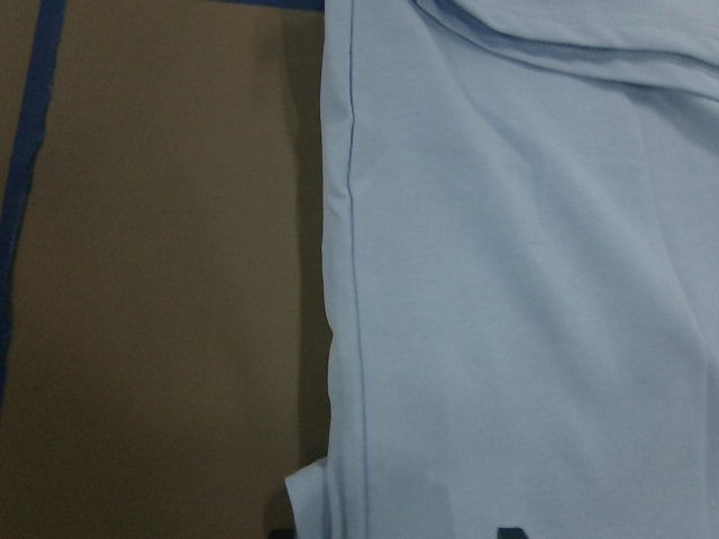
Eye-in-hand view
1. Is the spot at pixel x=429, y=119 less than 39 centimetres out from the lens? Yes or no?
Yes.
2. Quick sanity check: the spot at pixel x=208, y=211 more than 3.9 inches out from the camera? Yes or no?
Yes.
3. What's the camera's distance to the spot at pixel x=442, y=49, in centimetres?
23 centimetres.
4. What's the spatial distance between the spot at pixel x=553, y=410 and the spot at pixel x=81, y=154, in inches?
8 inches.
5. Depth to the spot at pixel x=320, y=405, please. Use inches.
7 inches.
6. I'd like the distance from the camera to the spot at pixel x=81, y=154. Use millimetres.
195 millimetres.
